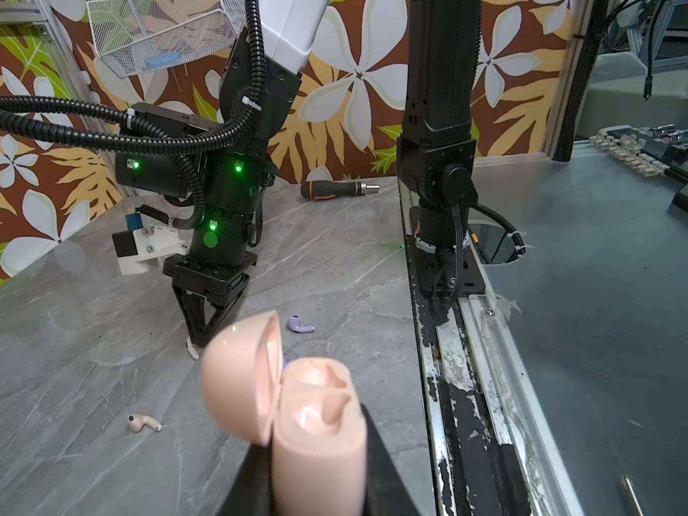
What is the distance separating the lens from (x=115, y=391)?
0.307m

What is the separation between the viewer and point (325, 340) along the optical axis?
341 mm

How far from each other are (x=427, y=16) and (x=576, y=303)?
1.011ft

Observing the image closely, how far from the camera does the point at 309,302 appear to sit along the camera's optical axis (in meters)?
0.389

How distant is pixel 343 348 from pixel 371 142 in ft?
1.569

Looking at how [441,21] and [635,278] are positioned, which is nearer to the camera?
[441,21]

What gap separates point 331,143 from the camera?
682 millimetres

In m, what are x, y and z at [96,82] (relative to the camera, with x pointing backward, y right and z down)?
(-0.657, -0.590, -0.391)

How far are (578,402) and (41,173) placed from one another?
3.082ft

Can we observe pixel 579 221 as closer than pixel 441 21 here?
No

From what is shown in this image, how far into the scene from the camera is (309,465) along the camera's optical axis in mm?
59

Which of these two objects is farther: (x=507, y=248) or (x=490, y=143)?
(x=490, y=143)

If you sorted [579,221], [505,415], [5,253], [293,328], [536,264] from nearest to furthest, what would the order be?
[505,415] → [293,328] → [536,264] → [579,221] → [5,253]

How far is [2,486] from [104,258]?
0.367 meters

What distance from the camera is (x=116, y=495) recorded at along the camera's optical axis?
0.234 metres

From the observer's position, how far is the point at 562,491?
0.742 feet

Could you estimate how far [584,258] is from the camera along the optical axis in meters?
0.405

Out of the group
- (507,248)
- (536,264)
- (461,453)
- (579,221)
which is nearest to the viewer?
(461,453)

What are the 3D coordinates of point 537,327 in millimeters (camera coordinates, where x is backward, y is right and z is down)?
(-333, 194, 66)

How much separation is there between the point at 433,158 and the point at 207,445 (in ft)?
1.089

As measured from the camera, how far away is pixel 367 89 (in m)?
0.614

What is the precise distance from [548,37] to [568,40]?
0.106 ft

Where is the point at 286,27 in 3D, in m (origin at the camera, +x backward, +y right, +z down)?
(-0.224, -0.045, -0.164)
